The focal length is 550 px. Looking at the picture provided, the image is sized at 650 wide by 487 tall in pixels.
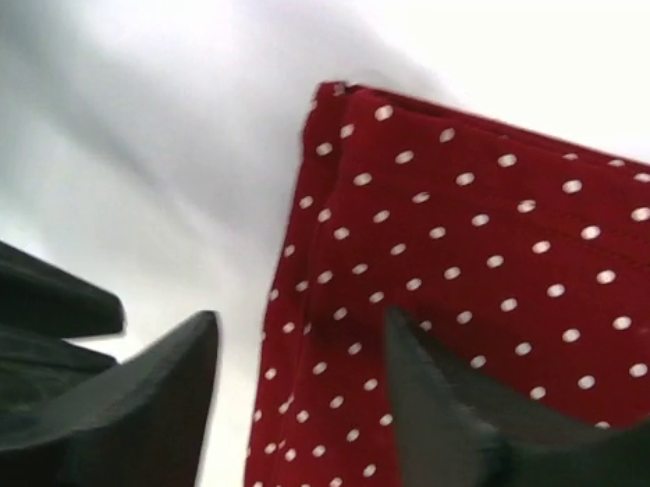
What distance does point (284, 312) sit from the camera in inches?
6.64

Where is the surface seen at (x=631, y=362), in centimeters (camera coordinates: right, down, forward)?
(6.9, 2.7, 12.4)

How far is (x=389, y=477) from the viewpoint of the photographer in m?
0.156

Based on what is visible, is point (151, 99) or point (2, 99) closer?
point (151, 99)

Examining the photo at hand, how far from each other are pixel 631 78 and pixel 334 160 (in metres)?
0.074

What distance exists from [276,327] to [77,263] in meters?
0.111

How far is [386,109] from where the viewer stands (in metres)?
0.140

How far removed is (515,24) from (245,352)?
0.135 metres

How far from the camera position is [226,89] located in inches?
7.15

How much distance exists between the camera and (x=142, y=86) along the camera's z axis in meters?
0.200

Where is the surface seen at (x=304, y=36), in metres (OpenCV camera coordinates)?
(-0.006, -0.061, 0.164)

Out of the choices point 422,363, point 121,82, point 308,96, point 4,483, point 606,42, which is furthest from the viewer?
point 121,82

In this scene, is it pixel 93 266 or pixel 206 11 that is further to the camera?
pixel 93 266

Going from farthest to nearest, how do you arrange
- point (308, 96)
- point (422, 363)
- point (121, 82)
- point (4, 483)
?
point (121, 82) → point (308, 96) → point (422, 363) → point (4, 483)

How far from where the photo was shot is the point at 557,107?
0.441 feet

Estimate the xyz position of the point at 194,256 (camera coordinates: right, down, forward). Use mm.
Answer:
(-48, 5, 202)

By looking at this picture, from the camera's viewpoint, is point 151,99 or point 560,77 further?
point 151,99

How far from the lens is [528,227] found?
13.1cm

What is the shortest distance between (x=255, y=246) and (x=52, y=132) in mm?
110

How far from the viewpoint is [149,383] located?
0.313 ft

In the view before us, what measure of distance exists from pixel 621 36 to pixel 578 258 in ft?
0.168

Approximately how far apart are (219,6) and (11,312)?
0.112 meters

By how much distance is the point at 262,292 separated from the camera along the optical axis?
190mm
